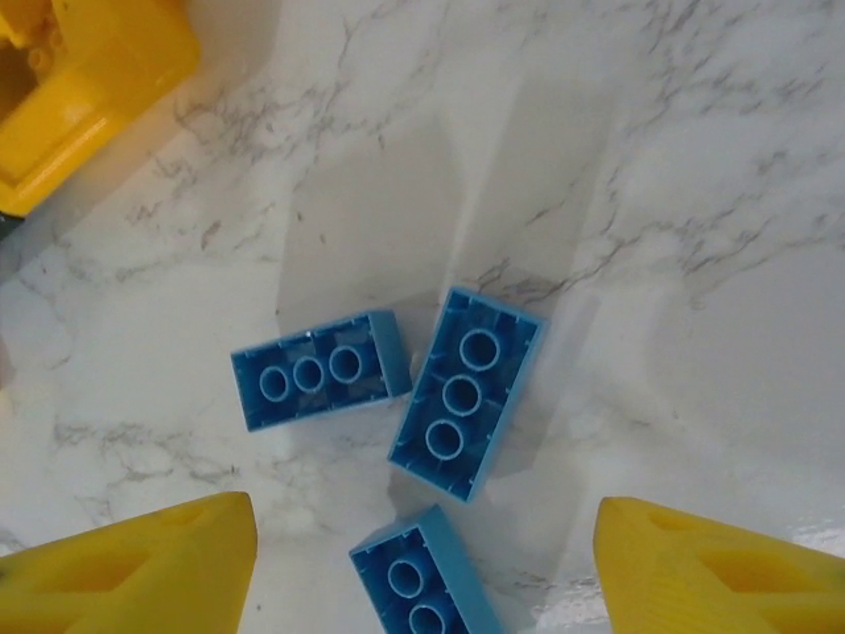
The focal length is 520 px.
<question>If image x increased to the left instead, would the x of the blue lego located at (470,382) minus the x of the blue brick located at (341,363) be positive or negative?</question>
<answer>negative</answer>
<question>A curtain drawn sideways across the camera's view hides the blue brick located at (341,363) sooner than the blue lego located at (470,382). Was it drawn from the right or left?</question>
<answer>left</answer>
